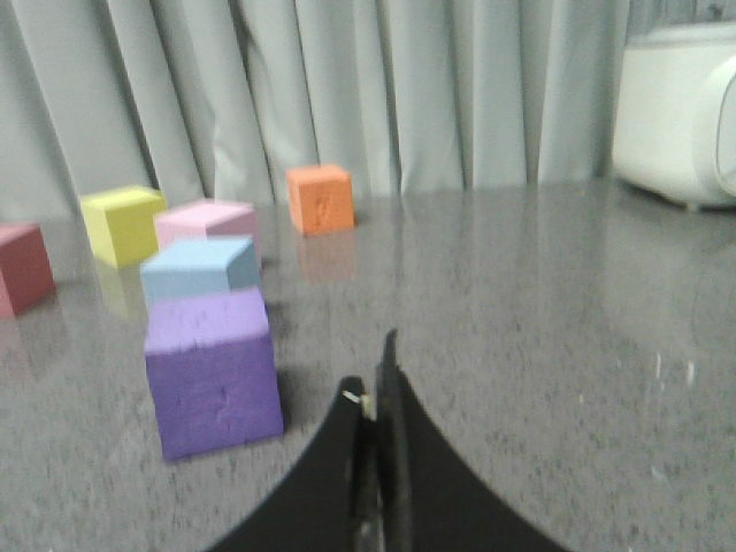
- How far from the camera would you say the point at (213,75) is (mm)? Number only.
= 712
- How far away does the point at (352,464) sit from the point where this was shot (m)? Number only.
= 0.081
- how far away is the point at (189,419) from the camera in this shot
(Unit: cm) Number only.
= 27.4
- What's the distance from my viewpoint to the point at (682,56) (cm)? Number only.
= 56.0
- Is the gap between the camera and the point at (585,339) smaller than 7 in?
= No
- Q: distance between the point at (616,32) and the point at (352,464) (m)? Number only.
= 0.775
